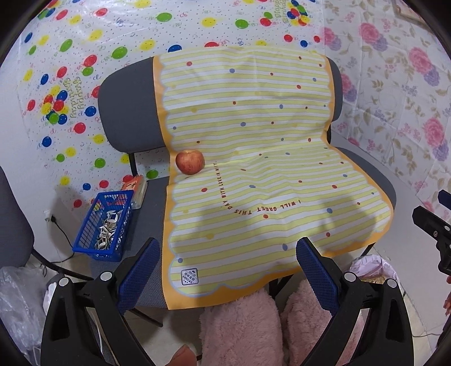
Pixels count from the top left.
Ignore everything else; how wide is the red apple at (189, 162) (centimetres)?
8.1
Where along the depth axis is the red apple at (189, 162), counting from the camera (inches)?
17.9
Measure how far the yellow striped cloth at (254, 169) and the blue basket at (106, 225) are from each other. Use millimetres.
409
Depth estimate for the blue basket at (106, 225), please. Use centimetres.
32.2
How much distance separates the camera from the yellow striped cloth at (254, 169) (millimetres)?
479
